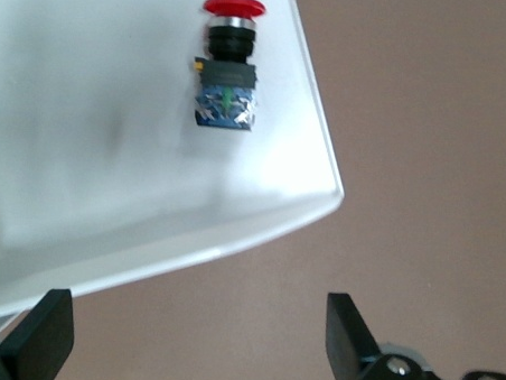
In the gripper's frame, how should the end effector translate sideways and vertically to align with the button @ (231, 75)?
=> Right 11 millimetres, up 89 millimetres.
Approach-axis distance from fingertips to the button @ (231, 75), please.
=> Roughly 102 millimetres.
